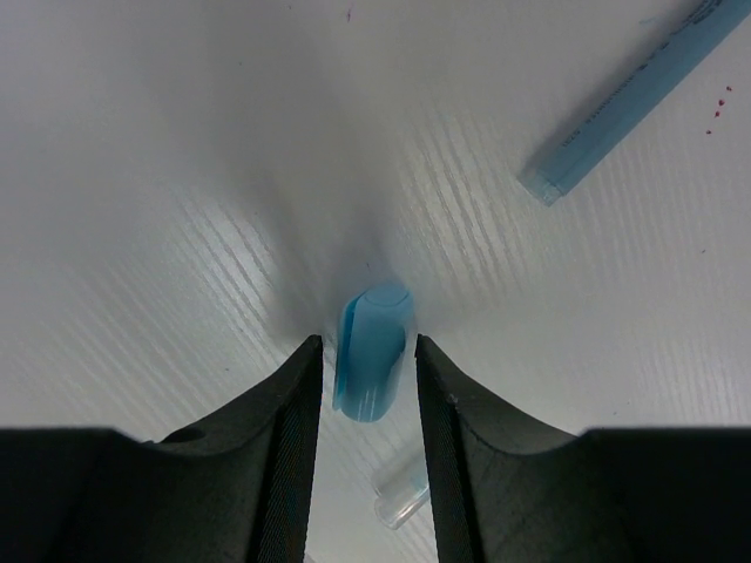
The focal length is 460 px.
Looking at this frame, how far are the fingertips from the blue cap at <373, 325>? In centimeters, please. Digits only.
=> 0.8
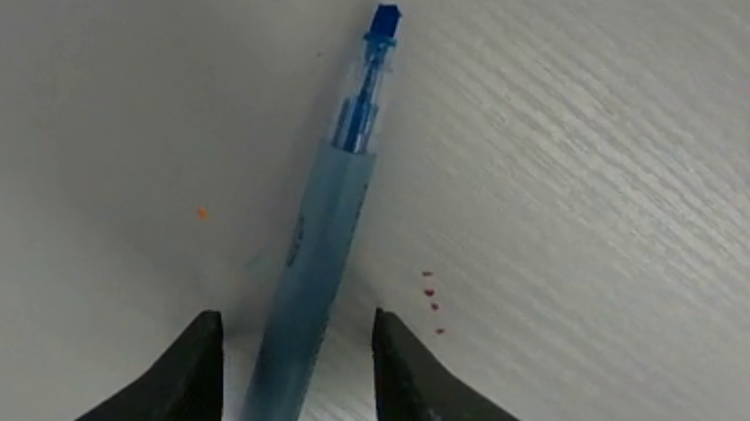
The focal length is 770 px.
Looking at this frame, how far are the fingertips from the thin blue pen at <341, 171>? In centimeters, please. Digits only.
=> 3.2
